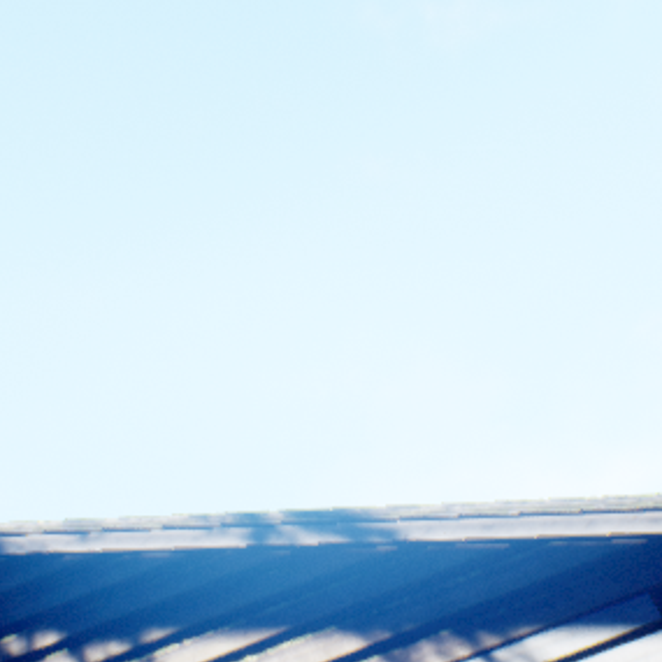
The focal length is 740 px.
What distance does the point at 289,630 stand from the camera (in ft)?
17.3

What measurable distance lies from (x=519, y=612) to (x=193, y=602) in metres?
2.39

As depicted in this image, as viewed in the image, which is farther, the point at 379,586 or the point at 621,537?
the point at 379,586

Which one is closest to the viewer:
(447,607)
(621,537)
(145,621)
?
(621,537)

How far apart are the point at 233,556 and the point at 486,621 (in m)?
1.95

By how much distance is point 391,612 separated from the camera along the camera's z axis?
519cm

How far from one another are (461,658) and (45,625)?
322 centimetres

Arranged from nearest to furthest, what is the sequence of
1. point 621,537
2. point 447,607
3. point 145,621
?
1. point 621,537
2. point 447,607
3. point 145,621

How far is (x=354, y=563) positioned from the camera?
17.9ft

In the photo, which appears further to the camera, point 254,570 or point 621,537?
point 254,570

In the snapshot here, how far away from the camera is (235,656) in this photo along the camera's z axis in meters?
5.27

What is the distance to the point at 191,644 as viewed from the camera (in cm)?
539

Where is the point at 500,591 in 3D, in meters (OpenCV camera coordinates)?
(1.17, 1.87, 5.09)

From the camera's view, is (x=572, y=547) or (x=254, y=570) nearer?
(x=572, y=547)

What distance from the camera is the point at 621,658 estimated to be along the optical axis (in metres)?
4.69

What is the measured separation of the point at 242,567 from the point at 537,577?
2172 millimetres

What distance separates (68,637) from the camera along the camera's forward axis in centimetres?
565

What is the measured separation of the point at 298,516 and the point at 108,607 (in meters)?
1.84

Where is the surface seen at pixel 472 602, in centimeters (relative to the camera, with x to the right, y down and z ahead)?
(98, 195, 509)

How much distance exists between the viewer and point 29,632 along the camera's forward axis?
226 inches

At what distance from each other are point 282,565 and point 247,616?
0.44 m

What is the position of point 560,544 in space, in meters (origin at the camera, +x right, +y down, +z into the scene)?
(1.61, 1.57, 5.17)

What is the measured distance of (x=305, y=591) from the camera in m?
5.42
